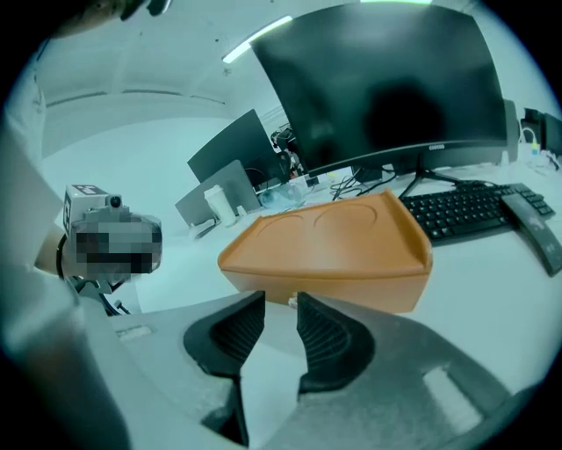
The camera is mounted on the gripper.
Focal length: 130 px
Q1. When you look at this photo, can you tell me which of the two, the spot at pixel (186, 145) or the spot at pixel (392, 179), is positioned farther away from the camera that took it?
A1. The spot at pixel (186, 145)

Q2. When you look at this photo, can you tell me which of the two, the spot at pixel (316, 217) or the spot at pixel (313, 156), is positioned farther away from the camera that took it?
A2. The spot at pixel (313, 156)

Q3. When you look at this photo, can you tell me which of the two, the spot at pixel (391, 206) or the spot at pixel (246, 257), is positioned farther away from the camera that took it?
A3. The spot at pixel (246, 257)

